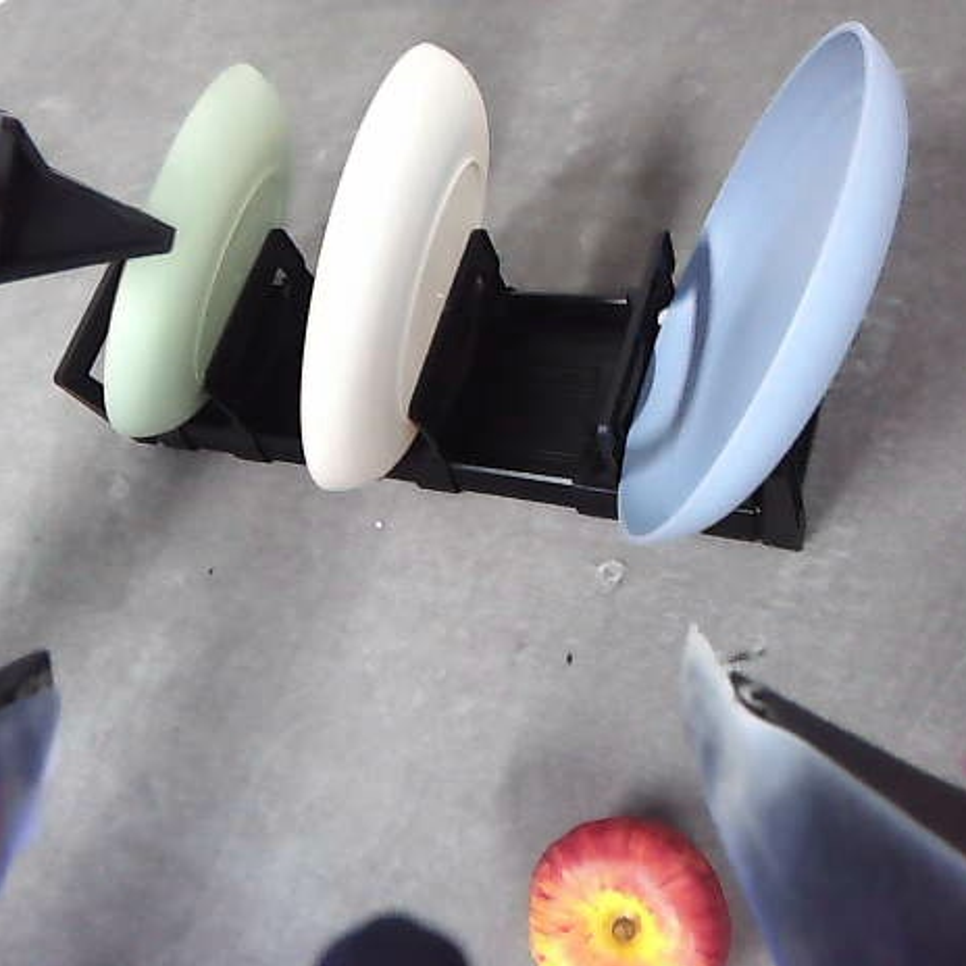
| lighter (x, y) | not in view |
